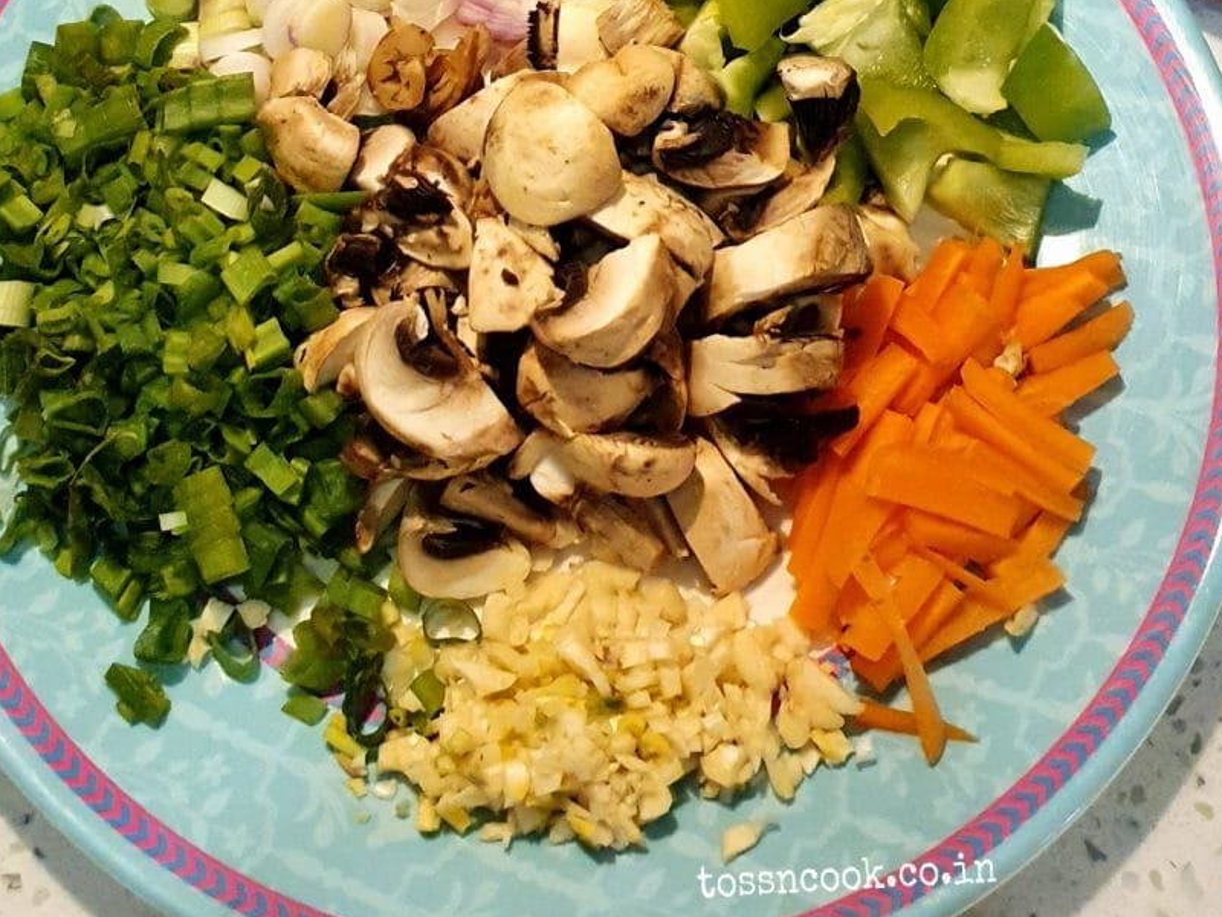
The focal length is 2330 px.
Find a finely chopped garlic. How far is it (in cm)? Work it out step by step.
Location: (616, 711)
Opposite edges: (381, 743), (831, 677)
Size in the image = √((831 − 381)² + (743 − 677)²) = 455 px
True size ≈ 8.8 cm
Distance from the camera = focal length × true size ÷ size in the image = 2330 × 8.8 ÷ 455 = 45.1 cm
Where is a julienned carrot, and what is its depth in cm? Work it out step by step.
Location: (953, 459)
Opposite edges: (879, 722), (1024, 262)
Size in the image = √((1024 − 879)² + (722 − 262)²) = 482 px
True size ≈ 9.6 cm
Distance from the camera = focal length × true size ÷ size in the image = 2330 × 9.6 ÷ 482 = 46.4 cm
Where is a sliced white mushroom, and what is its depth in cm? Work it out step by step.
Location: (429, 390)
Opposite edges: (368, 323), (495, 459)
Size in the image = √((495 − 368)² + (459 − 323)²) = 186 px
True size ≈ 3.6 cm
Distance from the camera = focal length × true size ÷ size in the image = 2330 × 3.6 ÷ 186 = 45.1 cm
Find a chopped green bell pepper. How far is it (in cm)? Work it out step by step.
Location: (960, 130)
Opposite edges: (862, 98), (1080, 170)
Size in the image = √((1080 − 862)² + (170 − 98)²) = 230 px
True size ≈ 4.8 cm
Distance from the camera = focal length × true size ÷ size in the image = 2330 × 4.8 ÷ 230 = 48.6 cm
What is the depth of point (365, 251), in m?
0.475
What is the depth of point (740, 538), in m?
0.463
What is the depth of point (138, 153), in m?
0.491
